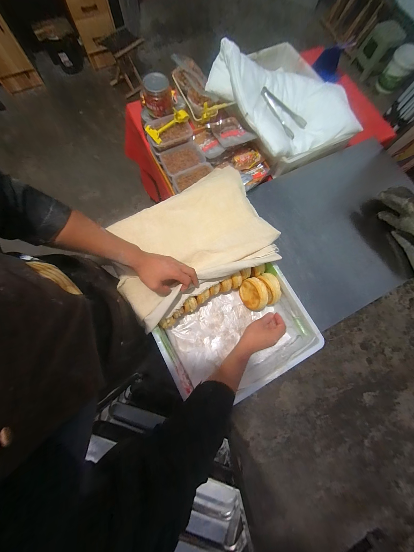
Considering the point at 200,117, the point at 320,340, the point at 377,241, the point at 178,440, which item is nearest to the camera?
the point at 178,440

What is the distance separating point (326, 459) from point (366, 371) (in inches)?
25.54

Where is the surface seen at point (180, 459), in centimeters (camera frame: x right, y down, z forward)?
(-5.7, 40.0, 43.0)

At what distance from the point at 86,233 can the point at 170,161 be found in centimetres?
61.1

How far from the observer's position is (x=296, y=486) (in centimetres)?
127.5

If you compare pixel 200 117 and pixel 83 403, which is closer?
pixel 83 403

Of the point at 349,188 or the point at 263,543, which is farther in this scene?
the point at 263,543

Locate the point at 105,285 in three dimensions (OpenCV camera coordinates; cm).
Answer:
(-23.7, 2.2, 46.0)

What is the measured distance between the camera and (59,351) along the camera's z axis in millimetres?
216

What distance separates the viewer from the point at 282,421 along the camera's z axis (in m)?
1.333

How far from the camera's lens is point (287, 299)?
609 mm

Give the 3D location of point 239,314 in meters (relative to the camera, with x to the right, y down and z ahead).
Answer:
(0.112, 0.132, 0.671)

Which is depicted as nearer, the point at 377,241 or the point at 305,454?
the point at 377,241

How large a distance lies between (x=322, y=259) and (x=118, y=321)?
0.757 meters

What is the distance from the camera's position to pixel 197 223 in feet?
2.035

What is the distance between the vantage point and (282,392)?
4.546 ft

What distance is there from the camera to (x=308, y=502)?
1.263m

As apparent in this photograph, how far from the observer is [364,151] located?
0.878 metres

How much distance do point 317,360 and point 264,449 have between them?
0.700 metres

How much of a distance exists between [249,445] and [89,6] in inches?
143.58

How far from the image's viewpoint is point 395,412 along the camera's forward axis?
1357 millimetres

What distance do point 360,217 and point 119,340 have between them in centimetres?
98.8

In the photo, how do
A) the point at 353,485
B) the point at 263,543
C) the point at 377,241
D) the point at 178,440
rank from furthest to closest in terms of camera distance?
the point at 353,485 > the point at 263,543 > the point at 377,241 > the point at 178,440
